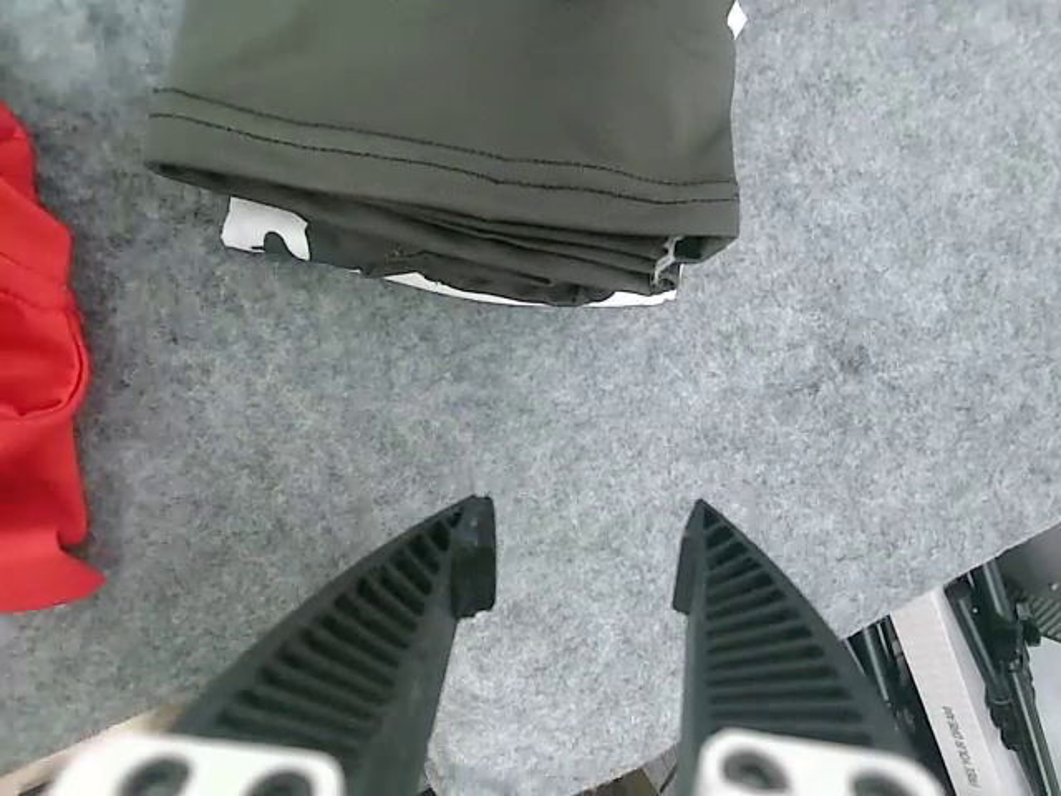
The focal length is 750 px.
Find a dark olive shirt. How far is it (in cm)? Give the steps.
Pixel: (466, 100)
Endpoints: (145, 153), (733, 153)
Size in the image = 733 - 145 = 588 px
Physical size ~ 15.4 cm
Depth = focal length * physical size / size in the image = 750 * 15.4 / 588 = 19.6 cm
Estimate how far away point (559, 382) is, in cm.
25.4
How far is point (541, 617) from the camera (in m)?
0.259
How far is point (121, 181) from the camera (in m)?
0.221
